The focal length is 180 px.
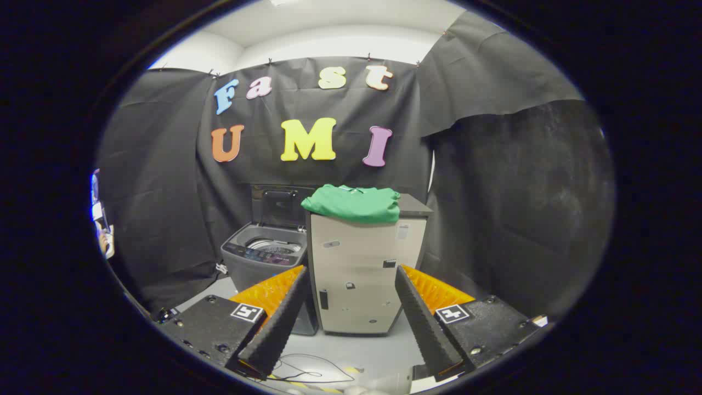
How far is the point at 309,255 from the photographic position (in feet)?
1.767

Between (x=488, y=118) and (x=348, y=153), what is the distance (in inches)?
32.32

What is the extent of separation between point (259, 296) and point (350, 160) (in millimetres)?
1048

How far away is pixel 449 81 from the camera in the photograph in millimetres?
566

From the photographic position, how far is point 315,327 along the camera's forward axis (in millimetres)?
679

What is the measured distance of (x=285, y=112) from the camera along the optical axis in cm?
96.1

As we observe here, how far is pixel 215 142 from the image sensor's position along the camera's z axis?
0.937 m

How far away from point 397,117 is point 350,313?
1.280 metres

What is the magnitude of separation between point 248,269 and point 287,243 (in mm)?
231

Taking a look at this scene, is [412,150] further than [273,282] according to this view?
Yes

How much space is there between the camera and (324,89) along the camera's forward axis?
0.941 m

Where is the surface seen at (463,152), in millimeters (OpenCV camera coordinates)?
(515, -260, 708)

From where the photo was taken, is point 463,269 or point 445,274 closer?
point 463,269

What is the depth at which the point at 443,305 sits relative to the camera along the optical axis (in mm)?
76

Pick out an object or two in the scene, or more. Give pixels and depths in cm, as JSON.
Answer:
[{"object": "washer", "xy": [263, 257], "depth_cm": 55.0}, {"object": "cabinet", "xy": [362, 274], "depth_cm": 55.4}, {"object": "shirt", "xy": [353, 203], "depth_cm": 53.6}]

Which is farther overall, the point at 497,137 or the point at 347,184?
the point at 347,184

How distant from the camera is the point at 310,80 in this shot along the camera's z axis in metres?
0.913

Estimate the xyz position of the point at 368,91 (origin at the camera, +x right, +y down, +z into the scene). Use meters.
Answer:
(0.080, -0.806, 0.948)
